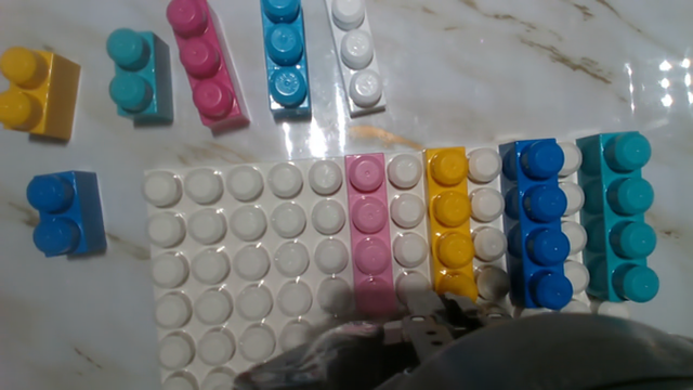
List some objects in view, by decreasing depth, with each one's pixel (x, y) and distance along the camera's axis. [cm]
- pink building block: [374, 282], 39.1 cm
- white building block: [363, 80], 38.5 cm
- yellow building block: [40, 98], 37.5 cm
- yellow building block: [449, 204], 37.4 cm
- blue building block: [68, 206], 37.3 cm
- blue building block: [286, 61], 37.1 cm
- blue building block: [617, 249], 36.7 cm
- pink building block: [214, 85], 36.1 cm
- blue building block: [141, 90], 36.0 cm
- blue building block: [537, 251], 35.8 cm

